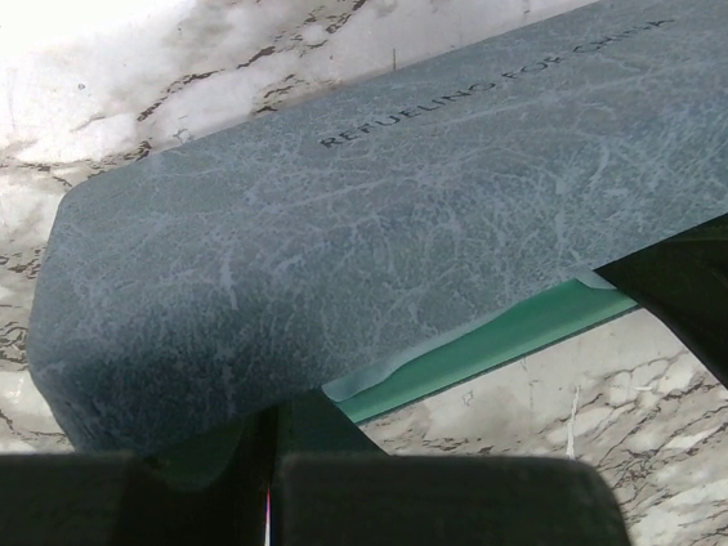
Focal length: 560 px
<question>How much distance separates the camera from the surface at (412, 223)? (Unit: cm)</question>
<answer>Roughly 7.3 cm from the viewpoint.</answer>
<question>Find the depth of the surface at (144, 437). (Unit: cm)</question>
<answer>Estimated at 7.3 cm.</answer>
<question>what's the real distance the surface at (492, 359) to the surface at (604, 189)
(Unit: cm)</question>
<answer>~9.6 cm</answer>
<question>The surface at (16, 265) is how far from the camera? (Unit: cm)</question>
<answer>I'd estimate 12.5 cm.</answer>
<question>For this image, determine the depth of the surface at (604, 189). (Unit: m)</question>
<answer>Roughly 0.079 m from the viewpoint.</answer>
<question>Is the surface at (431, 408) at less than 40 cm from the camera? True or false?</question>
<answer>true</answer>
